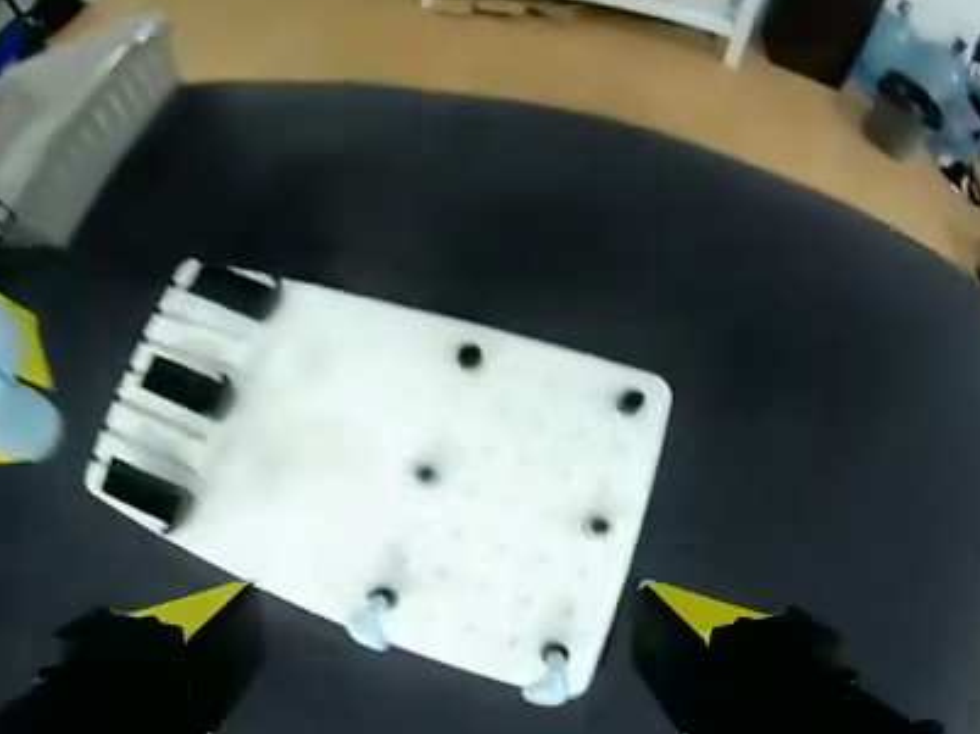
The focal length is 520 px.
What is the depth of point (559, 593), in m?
0.221
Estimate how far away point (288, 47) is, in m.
1.490
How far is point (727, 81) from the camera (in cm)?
128.4
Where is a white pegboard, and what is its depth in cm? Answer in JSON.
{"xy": [481, 488], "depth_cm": 23.7}
